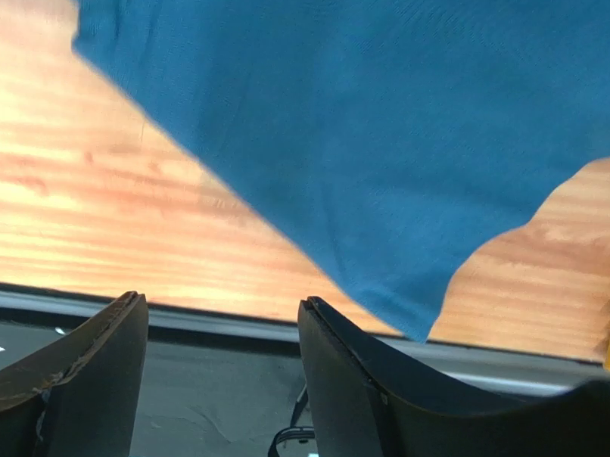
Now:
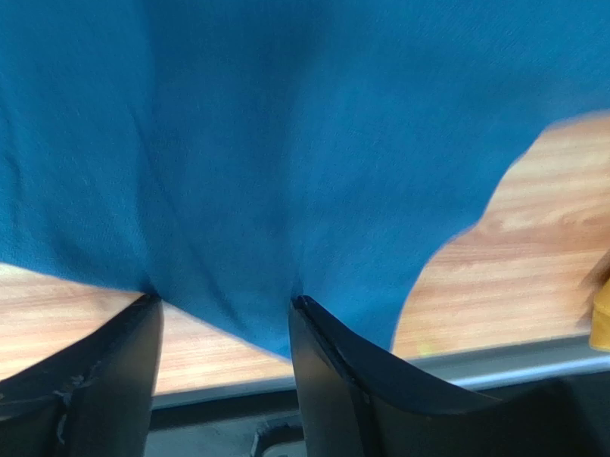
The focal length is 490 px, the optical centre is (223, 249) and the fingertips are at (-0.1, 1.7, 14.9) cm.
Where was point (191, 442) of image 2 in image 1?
[253, 371]
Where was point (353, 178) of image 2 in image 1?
[440, 169]
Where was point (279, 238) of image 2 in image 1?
[380, 198]
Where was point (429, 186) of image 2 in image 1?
[495, 187]
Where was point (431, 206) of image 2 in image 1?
[493, 203]
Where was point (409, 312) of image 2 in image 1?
[457, 294]
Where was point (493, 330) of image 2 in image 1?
[523, 332]
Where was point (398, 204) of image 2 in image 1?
[469, 195]
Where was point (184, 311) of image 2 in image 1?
[296, 242]
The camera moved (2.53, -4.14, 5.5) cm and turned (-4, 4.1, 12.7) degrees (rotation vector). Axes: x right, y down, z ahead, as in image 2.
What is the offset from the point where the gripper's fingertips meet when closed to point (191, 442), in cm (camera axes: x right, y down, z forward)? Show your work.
Same point in image 1: (253, 371)
Lens distortion: small
Corrected for the turn = (253, 371) rotated by (4, -4.1, -12.7) degrees = (240, 330)
Shift in y = 330 − 442 = -112 px
Pixels from centre = 330 − 249 = 81 px
Depth = (focal length × move down − pixels from centre × move ahead) ÷ shift = (490 × (-4.14) − 81 × 5.5) ÷ (-112) = (-2028.6 − 445.5) ÷ (-112) = -2474.1 ÷ (-112) = 22.1 cm
Right of the camera = (x − centre x) × depth ÷ focal length = (191 − 223) × 22.1 ÷ 490 = -1.4 cm
Down from the camera = (y − centre y) × depth ÷ focal length = (442 − 249) × 22.1 ÷ 490 = 8.7 cm
From the fingertips = (right, down, depth) − fingertips = (-1.4, 8.7, 22.1) − (-0.1, 1.7, 14.9) = (-1.3, 7.0, 7.2) cm
Between the fingers? no
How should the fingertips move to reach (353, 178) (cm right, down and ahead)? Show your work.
Same point in image 1: (440, 169)
Lens distortion: small
Corrected for the turn = (440, 169) rotated by (4, -4.1, -12.7) degrees = (377, 95)
Shift in y = 95 − 178 = -83 px
Pixels from centre = 95 − 249 = -154 px
Depth = (focal length × move down − pixels from centre × move ahead) ÷ shift = (490 × (-4.14) − (-154) × 5.5) ÷ (-83) = (-2028.6 − (-847)) ÷ (-83) = -1181.6 ÷ (-83) = 14.2 cm
Right of the camera = (x − centre x) × depth ÷ focal length = (353 − 223) × 14.2 ÷ 490 = 3.8 cm
Down from the camera = (y − centre y) × depth ÷ focal length = (178 − 249) × 14.2 ÷ 490 = -2.1 cm
From the fingertips = (right, down, depth) − fingertips = (3.8, -2.1, 14.2) − (-0.1, 1.7, 14.9) = (3.9, -3.8, -0.7) cm
Between the fingers? no
